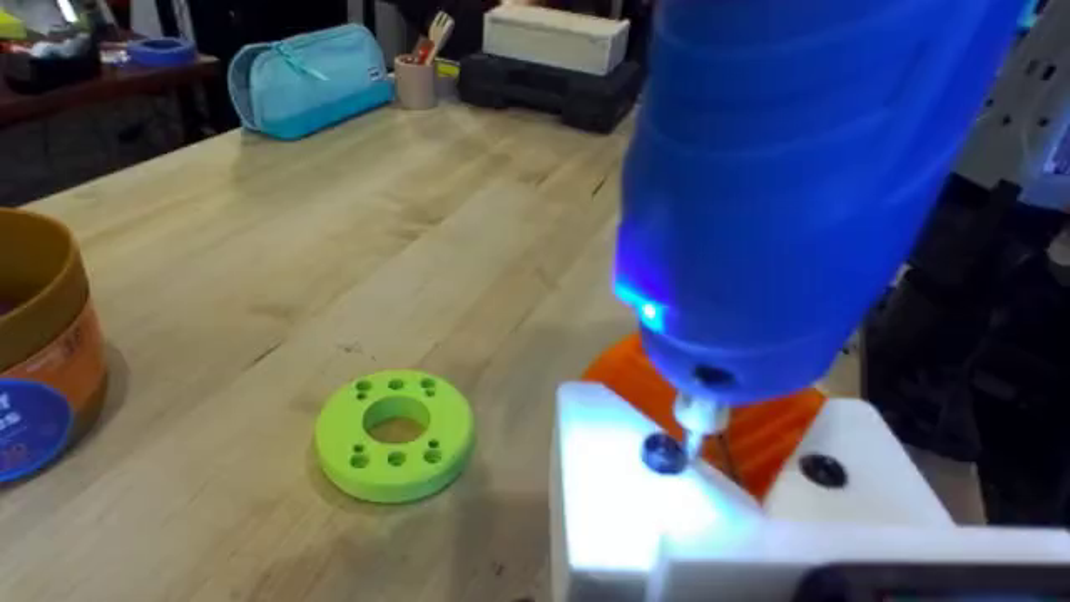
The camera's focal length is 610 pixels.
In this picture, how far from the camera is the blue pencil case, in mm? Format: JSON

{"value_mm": 705}

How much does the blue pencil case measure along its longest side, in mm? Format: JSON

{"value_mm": 200}

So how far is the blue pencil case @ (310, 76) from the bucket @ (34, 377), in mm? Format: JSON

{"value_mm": 503}

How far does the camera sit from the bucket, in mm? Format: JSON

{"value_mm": 304}

